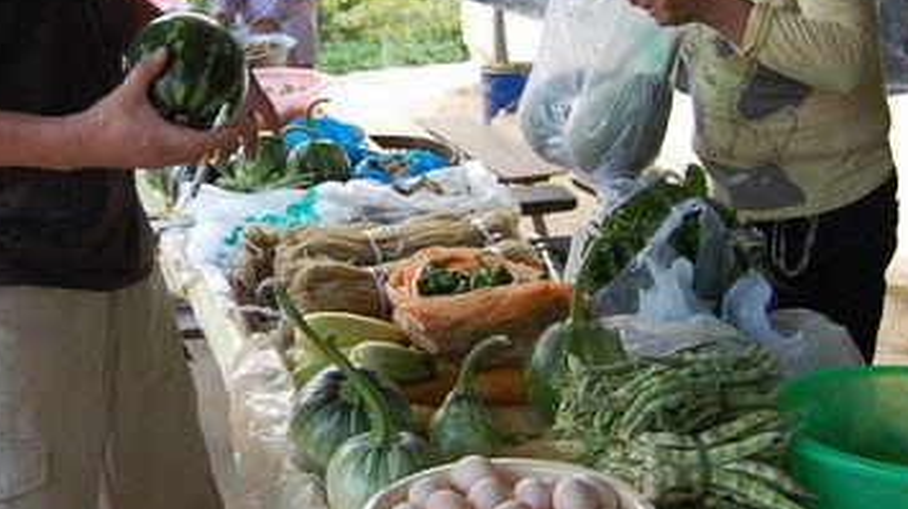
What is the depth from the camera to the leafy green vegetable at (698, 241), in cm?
250.0
